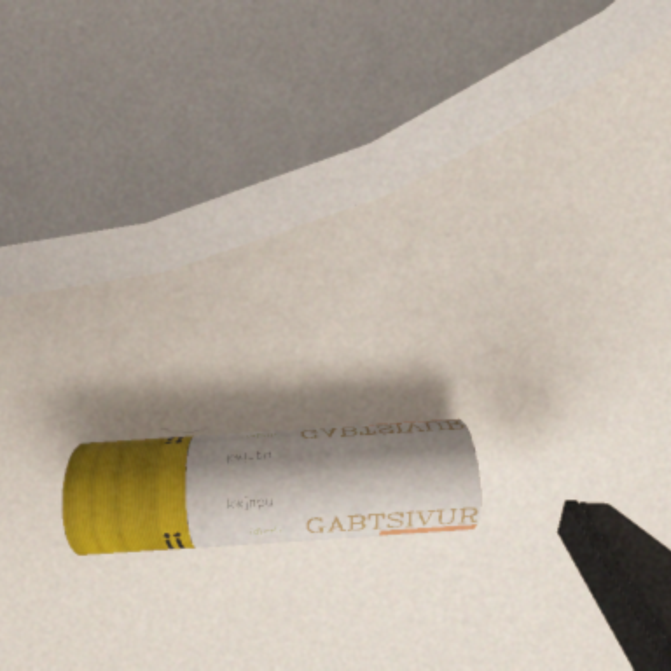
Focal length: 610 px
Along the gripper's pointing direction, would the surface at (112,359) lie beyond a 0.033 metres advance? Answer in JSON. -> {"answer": false}
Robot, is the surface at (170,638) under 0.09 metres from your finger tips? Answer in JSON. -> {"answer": true}
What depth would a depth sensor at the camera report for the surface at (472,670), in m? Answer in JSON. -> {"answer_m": 0.136}
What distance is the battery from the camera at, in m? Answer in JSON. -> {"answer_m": 0.095}
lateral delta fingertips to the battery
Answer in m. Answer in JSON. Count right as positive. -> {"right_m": 0.007}
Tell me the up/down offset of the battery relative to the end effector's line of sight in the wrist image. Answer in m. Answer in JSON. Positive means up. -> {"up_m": 0.006}
